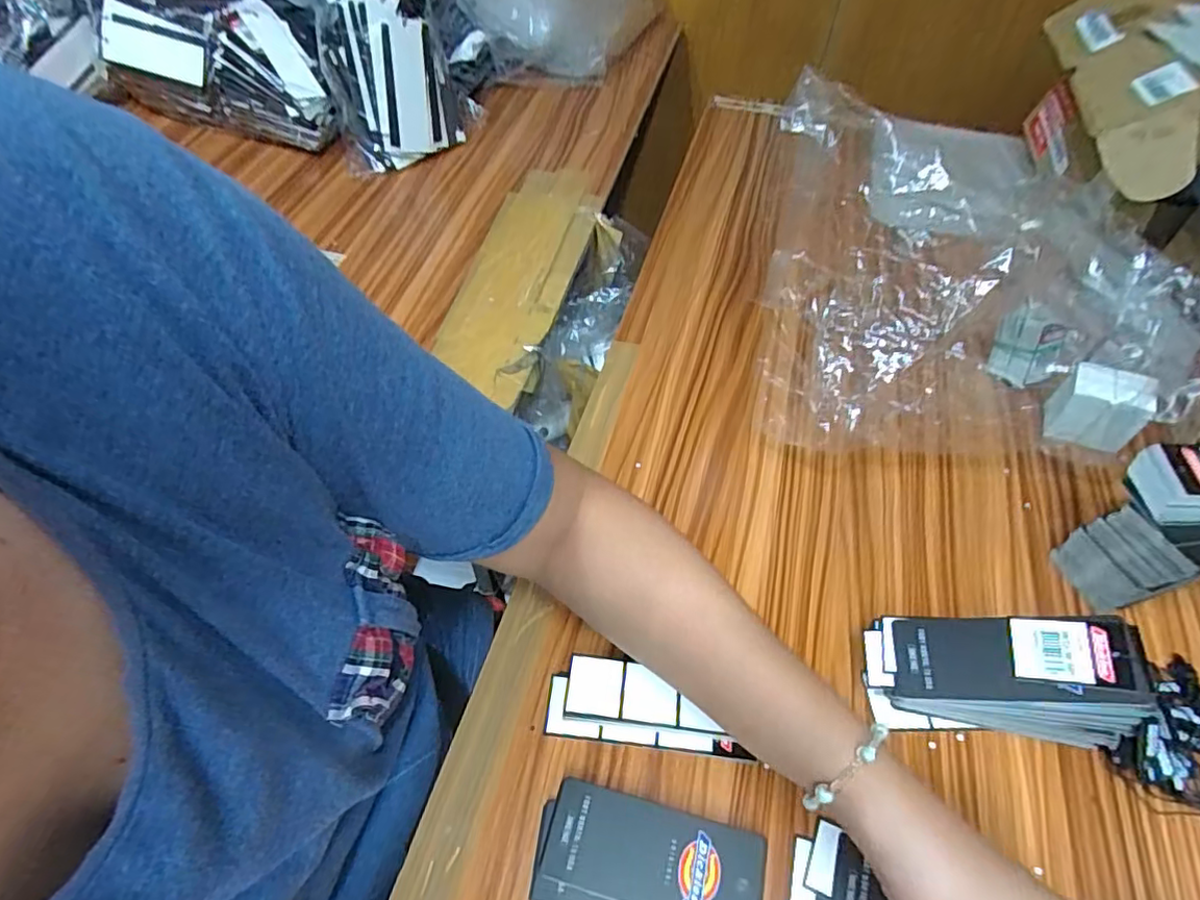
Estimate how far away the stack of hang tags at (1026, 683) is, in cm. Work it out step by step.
Opposite edges: (864, 683), (1155, 683)
Real size ≈ 16.3 cm
Apparent size = 1155 − 864 = 291 px
Focal length ≈ 610 px
Distance from the camera = focal length × real size / apparent size = 610 × 16.3 / 291 = 34.2 cm
